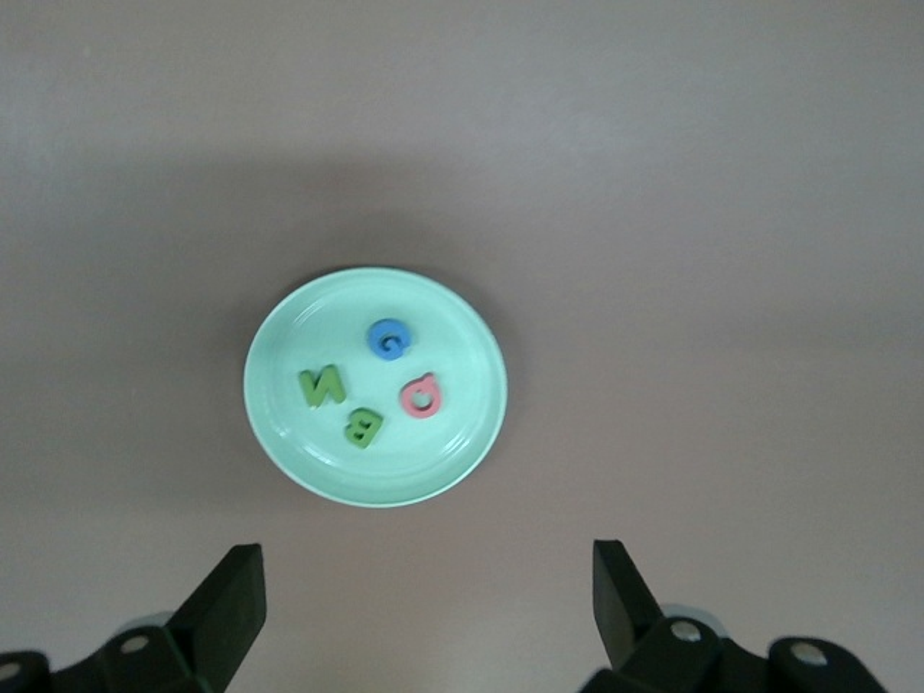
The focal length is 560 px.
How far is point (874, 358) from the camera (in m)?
0.462
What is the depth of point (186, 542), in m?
0.490
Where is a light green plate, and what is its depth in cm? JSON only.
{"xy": [415, 458], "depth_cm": 46.8}
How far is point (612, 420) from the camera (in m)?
0.470
